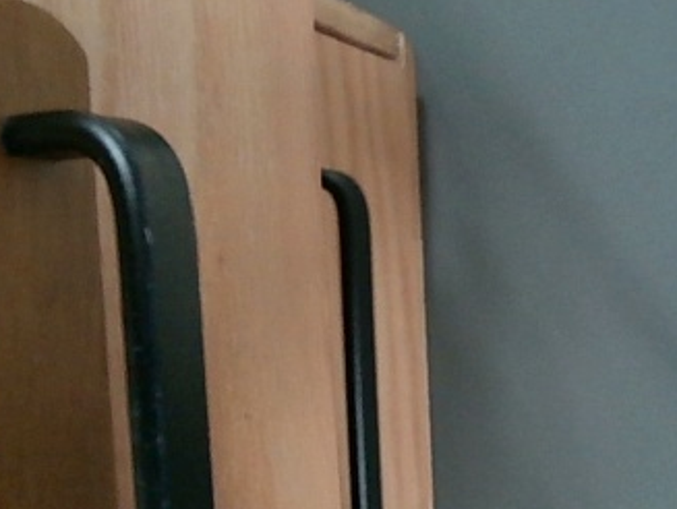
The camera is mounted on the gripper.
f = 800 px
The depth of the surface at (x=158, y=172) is 14.4 cm.
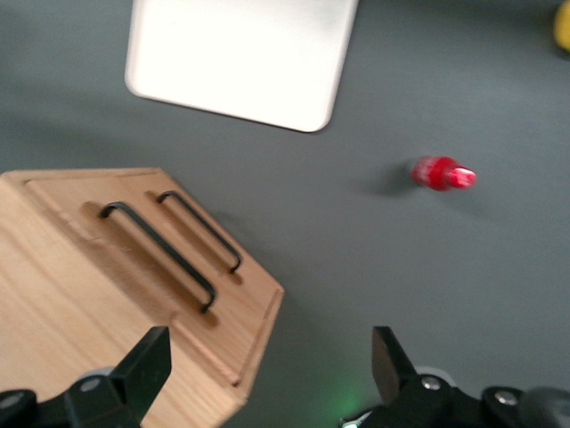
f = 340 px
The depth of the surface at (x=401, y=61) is 58.5 cm.
